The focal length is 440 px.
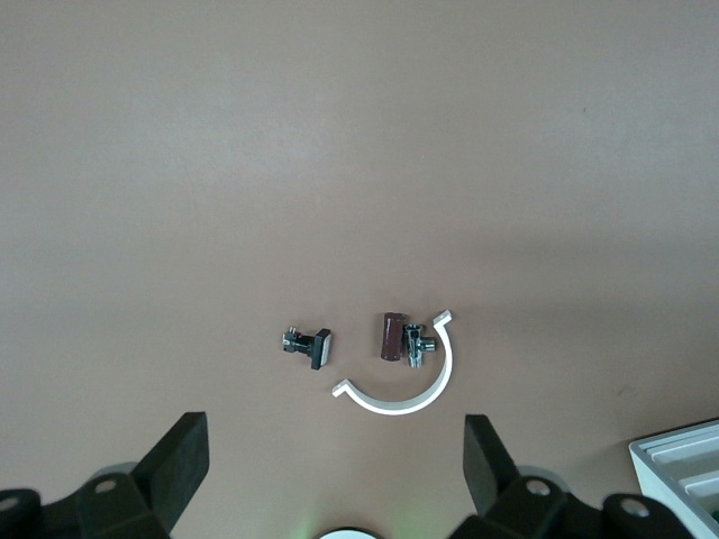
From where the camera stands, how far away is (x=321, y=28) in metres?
0.536

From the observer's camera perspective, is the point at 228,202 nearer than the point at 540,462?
Yes

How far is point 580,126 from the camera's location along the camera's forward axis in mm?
540

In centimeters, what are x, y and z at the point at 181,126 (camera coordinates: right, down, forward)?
(-23.9, -19.5, 57.0)

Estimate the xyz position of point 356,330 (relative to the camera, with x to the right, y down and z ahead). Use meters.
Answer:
(-0.009, 0.079, 0.612)

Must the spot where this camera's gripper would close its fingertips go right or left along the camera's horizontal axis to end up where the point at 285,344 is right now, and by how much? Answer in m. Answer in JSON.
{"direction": "left", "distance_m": 0.097}

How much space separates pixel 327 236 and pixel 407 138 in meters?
0.164

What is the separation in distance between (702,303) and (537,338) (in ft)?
0.718

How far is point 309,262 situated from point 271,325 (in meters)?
0.108

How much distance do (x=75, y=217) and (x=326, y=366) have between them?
0.410 meters

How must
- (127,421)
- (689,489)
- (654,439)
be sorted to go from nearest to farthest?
1. (689,489)
2. (654,439)
3. (127,421)

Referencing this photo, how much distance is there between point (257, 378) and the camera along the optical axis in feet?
2.089

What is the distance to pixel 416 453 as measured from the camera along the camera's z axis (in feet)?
2.113

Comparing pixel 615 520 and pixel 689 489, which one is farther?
pixel 689 489

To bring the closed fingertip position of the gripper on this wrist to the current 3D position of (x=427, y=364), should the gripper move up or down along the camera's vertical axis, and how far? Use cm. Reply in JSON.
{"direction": "down", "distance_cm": 6.5}

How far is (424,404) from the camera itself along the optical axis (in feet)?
1.984

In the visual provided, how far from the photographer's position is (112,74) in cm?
56.3

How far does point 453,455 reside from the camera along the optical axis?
2.103 feet

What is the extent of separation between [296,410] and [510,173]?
0.447 m

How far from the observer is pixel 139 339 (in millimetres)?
636

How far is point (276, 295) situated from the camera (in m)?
0.609

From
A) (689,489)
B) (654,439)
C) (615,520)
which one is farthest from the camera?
(654,439)

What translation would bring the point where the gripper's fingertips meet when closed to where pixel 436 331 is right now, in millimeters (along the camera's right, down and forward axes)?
(108, 15, 418)

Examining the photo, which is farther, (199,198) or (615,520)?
(199,198)

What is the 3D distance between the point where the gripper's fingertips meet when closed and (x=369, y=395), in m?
0.480

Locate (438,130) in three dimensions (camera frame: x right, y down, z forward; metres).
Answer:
(0.096, -0.182, 0.551)

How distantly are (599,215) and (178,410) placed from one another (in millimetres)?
657
